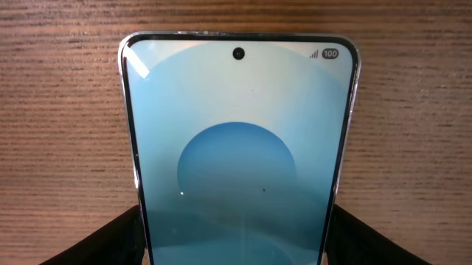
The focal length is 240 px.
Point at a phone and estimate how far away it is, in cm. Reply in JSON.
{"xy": [240, 98], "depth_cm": 7.1}
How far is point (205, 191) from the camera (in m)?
0.082
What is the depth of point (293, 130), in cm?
7.5
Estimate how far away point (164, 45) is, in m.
0.068
